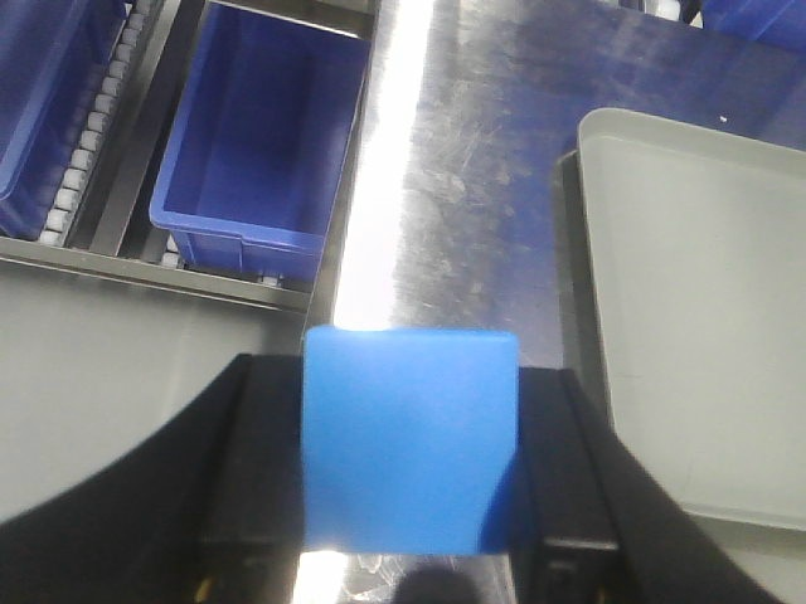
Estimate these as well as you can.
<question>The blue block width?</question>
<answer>about 34 millimetres</answer>
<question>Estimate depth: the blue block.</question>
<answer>about 97 millimetres</answer>
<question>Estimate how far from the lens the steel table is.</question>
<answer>about 378 millimetres</answer>
